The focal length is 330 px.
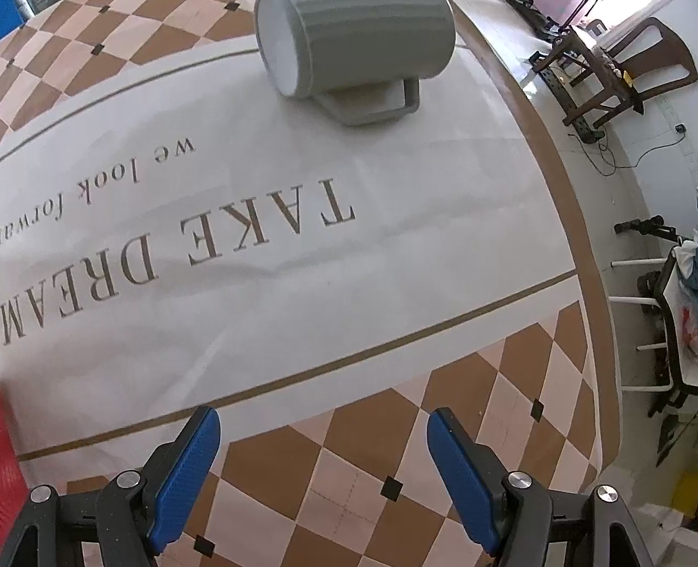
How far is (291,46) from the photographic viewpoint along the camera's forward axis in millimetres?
142

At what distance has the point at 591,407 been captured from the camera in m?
0.223

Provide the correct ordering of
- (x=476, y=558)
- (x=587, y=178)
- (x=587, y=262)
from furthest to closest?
(x=587, y=178), (x=587, y=262), (x=476, y=558)

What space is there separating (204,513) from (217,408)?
68mm

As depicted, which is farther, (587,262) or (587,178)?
(587,178)

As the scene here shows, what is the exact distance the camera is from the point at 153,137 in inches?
6.87

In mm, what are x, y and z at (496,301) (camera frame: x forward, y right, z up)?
(210, 100, -10)

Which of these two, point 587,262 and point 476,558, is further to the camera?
point 587,262

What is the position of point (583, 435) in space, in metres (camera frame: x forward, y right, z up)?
(0.217, 0.210, -0.123)

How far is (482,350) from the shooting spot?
0.202 m

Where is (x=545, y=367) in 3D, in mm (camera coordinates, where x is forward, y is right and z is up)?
(213, 148, -57)

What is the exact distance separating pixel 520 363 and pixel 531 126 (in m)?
0.212

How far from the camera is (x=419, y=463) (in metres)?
0.180

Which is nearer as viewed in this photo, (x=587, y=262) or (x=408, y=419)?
(x=408, y=419)

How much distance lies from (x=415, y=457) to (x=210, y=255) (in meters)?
0.169

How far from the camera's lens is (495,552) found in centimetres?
4.8

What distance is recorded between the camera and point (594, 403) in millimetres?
224

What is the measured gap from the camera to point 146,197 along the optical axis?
0.552 feet

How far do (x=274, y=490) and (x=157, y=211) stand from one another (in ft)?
0.575

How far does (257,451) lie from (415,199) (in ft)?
0.582

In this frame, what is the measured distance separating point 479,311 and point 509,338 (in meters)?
0.032

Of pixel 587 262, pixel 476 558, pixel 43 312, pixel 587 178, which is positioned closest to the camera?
pixel 43 312

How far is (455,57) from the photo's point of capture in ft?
0.808
